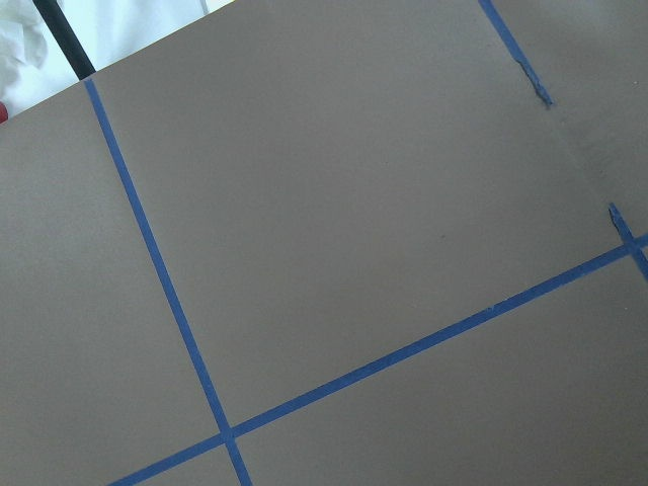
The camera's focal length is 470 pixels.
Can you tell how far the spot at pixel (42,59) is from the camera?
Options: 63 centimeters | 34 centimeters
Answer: 63 centimeters
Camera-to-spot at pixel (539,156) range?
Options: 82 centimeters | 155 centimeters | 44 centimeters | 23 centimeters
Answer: 44 centimeters
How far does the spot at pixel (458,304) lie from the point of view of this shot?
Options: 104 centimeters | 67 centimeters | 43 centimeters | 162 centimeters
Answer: 43 centimeters
